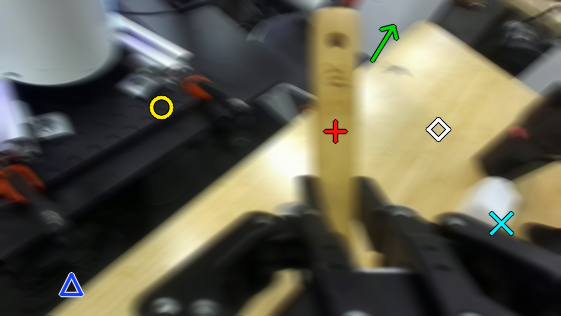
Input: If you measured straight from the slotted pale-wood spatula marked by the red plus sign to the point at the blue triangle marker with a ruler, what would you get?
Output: Around 44.8 cm
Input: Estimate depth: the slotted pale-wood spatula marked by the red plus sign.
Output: Around 15.6 cm
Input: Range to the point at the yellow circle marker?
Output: Around 45.4 cm
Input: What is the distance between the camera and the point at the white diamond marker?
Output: Around 45.7 cm
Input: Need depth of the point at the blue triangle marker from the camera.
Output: Around 43.0 cm
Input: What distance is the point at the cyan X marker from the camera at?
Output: Around 34.5 cm
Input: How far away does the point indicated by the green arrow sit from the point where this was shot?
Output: Around 96.9 cm
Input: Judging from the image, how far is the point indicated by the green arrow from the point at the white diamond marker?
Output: Around 63.6 cm
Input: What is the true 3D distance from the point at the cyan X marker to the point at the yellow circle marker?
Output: Around 44.2 cm
